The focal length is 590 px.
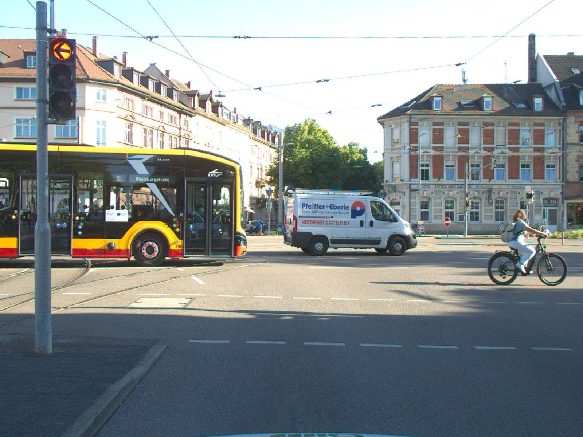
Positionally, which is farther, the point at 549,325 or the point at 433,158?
the point at 433,158

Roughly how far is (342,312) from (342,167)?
6061cm

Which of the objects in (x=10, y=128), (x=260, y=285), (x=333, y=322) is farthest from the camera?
(x=10, y=128)

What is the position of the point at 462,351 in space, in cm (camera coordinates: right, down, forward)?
(197, 146, 681)

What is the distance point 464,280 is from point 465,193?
40706mm

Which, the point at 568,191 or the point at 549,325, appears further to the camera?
the point at 568,191

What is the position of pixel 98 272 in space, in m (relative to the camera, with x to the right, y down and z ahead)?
(-4.89, 1.30, 14.88)

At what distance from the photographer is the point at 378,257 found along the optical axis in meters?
20.8

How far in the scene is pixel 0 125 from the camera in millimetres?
56667

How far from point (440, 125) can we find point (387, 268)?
4416 centimetres

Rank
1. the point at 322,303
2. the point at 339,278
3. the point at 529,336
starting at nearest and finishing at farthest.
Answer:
the point at 529,336 < the point at 322,303 < the point at 339,278

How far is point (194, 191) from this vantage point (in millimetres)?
16575

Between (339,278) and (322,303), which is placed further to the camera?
(339,278)

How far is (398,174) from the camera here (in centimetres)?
5898

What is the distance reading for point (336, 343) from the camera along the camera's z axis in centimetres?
703

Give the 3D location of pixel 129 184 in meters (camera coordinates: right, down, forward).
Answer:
(-4.52, -0.91, 16.32)

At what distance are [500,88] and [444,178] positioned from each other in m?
12.5

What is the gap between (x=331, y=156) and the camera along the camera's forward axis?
69.5m

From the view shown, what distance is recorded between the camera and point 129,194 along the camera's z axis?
16.1 m

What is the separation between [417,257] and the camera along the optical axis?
68.1 ft

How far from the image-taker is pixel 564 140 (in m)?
58.4

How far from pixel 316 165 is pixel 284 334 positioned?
203 feet

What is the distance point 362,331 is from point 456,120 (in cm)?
5357
